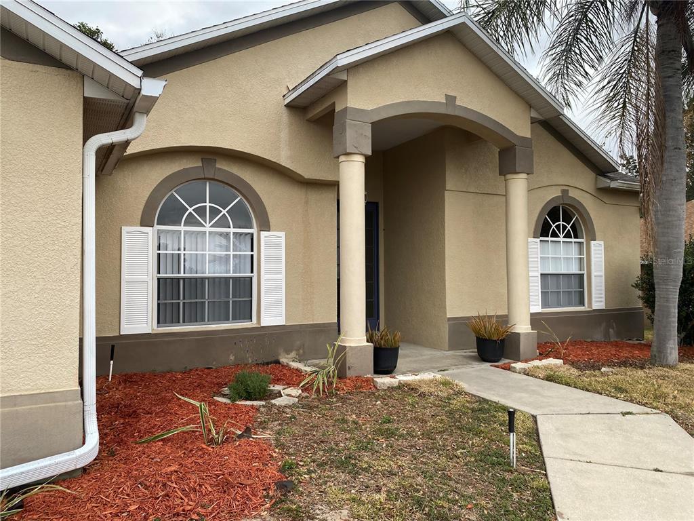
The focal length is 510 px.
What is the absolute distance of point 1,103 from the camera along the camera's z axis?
146 inches

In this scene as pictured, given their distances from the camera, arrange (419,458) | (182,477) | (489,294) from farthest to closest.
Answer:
(489,294) → (419,458) → (182,477)

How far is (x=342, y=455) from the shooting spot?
4340mm

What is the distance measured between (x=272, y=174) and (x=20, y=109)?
477 centimetres

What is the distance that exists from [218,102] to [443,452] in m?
5.93

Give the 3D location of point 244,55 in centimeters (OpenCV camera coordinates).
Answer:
(-162, -323, 803)

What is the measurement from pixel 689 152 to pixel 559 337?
1394cm

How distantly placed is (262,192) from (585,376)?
18.5ft

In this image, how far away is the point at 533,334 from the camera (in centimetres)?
867

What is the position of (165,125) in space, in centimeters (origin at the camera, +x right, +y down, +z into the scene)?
(-262, -194, 733)

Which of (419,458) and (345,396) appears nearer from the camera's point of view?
(419,458)

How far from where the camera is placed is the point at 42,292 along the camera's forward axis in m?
3.76

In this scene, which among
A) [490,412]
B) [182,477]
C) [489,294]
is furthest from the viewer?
[489,294]

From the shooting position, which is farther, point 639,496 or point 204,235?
point 204,235

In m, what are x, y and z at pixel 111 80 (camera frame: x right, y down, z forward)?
(-1.86, -1.42, 4.02)

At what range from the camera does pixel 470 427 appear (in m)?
5.05

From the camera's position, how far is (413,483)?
3834mm

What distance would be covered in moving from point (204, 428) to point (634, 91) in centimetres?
838

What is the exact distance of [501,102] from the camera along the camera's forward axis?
337 inches

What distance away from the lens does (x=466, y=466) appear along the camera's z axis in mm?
4172

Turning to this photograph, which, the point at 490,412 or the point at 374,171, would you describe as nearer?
the point at 490,412

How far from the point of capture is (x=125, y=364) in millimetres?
7227

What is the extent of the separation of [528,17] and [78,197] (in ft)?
27.0
